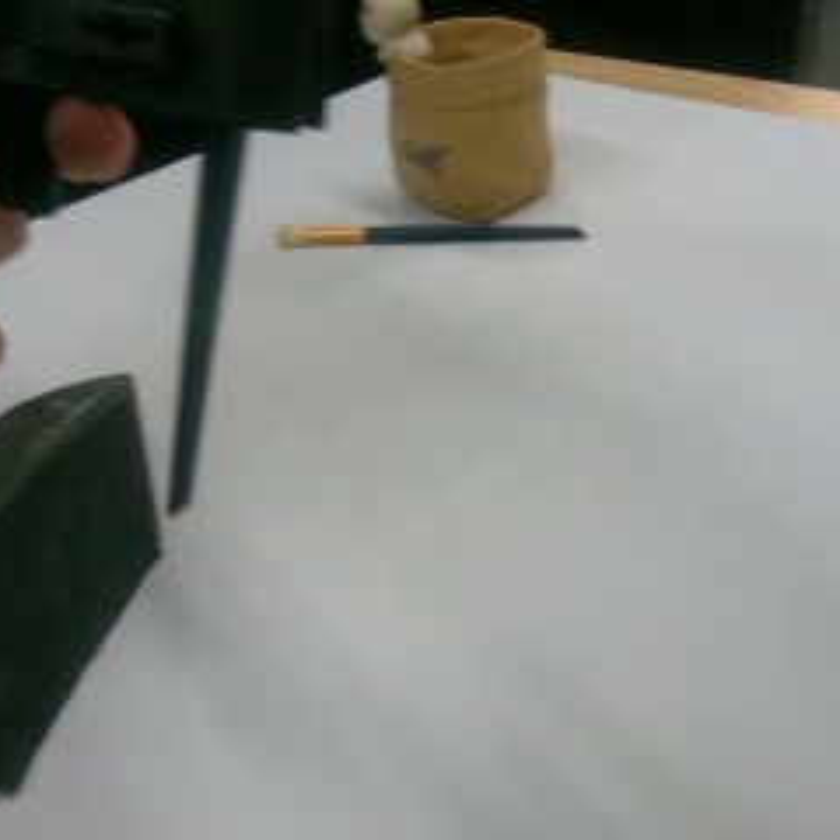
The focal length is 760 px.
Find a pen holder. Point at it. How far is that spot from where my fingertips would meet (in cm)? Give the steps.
Where the fingertips would meet: at (535, 464), depth ≈ 11.2 cm
Pen holder: at (467, 106), depth ≈ 34.0 cm
Ahead = object depth - fingertip depth = 34.0 - 11.2 = 22.8 cm
Right of the fingertips ≈ -1.2 cm
Down from the fingertips ≈ -14.6 cm
Total distance = √(ahead² + right² + down²) = √(22.8² + (-1.2)² + (-14.6)²) = 27.1 cm
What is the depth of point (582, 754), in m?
0.175
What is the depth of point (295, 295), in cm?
35.1
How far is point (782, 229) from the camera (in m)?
0.336
